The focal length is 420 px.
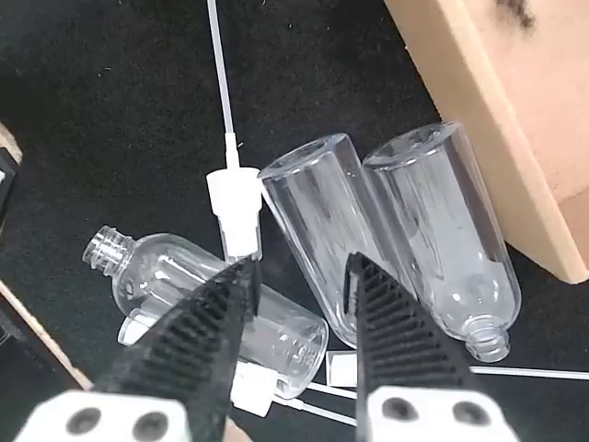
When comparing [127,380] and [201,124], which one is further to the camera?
[201,124]

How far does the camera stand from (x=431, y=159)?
0.16m

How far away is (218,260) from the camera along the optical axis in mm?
194

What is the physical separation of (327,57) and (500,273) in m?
0.12

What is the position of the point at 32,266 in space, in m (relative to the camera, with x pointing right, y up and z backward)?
(-0.125, -0.025, -0.204)

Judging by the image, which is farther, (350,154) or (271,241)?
(271,241)

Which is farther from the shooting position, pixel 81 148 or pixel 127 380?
pixel 81 148

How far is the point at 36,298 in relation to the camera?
0.685 ft

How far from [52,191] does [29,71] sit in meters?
0.05

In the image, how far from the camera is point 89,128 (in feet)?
0.61

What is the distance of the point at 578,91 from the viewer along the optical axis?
181 mm

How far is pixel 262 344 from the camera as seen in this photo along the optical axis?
0.634ft

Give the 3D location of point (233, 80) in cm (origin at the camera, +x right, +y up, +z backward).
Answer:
(-2.4, 5.9, -18.1)

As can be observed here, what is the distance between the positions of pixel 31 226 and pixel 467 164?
0.642 ft

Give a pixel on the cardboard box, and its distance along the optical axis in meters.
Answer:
(496,110), 0.131 meters

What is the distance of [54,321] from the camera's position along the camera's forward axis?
212 mm

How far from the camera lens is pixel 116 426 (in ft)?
0.24

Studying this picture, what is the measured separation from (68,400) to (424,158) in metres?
0.13

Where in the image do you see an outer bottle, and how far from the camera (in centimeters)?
(441, 231), 16.9 centimeters
